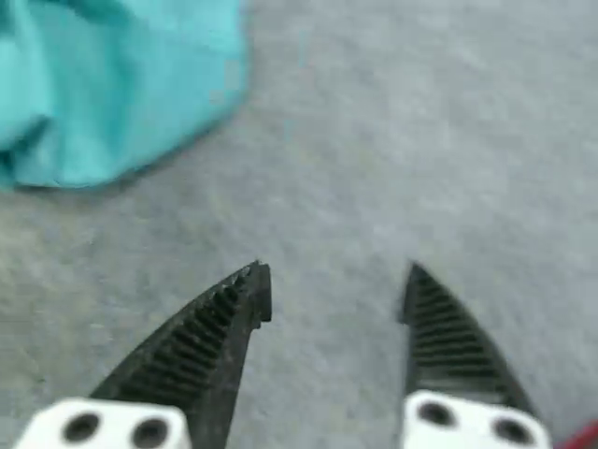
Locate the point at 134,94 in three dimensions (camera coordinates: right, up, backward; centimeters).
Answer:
(-6.9, 5.4, -18.5)

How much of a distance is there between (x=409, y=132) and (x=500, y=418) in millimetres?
159

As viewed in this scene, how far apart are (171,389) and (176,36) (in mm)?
157

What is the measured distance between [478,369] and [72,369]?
196mm

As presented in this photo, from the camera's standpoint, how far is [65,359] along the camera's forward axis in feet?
0.683

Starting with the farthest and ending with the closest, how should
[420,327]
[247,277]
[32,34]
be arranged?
[32,34] → [247,277] → [420,327]

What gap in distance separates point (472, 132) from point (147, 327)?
7.44 inches

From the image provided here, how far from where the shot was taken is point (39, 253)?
0.199 m

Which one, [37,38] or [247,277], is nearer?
[247,277]

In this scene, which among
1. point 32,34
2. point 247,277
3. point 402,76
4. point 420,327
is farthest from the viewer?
point 402,76

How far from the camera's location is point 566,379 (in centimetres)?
24.4

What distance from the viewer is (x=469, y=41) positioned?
20.7cm

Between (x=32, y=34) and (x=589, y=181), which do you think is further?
(x=589, y=181)

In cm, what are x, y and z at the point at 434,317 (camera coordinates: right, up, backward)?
(3.4, -2.4, -10.3)

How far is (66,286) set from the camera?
203mm

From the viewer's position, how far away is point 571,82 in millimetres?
216

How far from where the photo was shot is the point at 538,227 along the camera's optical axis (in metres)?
0.226

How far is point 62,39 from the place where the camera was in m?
0.178

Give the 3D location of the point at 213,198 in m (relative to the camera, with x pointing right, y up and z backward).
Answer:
(-0.039, 0.010, -0.204)

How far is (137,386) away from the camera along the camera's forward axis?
0.082m

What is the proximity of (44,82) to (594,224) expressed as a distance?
0.278 meters

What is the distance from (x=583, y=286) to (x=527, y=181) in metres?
0.070

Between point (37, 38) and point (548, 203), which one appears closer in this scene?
point (37, 38)
